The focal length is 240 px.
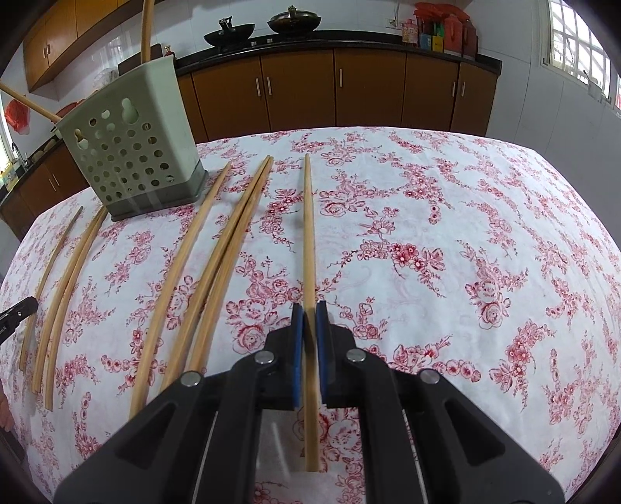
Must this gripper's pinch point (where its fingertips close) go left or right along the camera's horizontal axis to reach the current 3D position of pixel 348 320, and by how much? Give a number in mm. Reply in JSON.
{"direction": "right", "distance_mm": 20}

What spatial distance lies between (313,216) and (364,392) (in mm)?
141

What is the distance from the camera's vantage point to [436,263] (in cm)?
14.7

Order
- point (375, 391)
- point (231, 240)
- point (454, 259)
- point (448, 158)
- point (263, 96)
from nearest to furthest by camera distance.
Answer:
1. point (375, 391)
2. point (454, 259)
3. point (231, 240)
4. point (448, 158)
5. point (263, 96)

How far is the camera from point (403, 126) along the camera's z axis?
1254mm

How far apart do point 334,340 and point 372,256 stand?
78mm

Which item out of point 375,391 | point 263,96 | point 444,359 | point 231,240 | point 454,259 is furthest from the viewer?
point 263,96

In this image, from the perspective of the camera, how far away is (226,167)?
241 mm

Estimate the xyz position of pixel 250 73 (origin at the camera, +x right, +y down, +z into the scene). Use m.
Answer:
(-0.302, -0.929, 0.949)

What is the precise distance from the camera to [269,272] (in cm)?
15.2

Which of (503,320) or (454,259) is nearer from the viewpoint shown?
(503,320)

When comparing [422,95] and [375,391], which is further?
[422,95]

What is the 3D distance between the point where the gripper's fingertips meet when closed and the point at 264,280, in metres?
0.040

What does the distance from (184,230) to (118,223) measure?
114mm

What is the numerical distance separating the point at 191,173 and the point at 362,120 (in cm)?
131.0

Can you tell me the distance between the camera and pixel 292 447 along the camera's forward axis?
84mm

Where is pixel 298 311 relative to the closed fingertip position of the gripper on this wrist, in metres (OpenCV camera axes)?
(-0.006, -0.008, -0.016)

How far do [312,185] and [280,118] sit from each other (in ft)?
3.936

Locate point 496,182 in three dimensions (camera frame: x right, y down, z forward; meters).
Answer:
(0.227, -0.085, 0.213)

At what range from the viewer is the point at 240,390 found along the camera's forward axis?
62 mm

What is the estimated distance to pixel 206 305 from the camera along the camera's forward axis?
13.3cm

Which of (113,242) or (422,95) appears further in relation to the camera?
(422,95)

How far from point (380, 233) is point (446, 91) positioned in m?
1.536

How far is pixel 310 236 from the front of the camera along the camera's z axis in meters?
0.168

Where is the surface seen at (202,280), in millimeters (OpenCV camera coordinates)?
(-71, 18, 146)

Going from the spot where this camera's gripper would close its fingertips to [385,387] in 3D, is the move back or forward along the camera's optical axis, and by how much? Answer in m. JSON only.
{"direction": "back", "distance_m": 0.067}

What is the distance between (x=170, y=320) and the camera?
131 mm
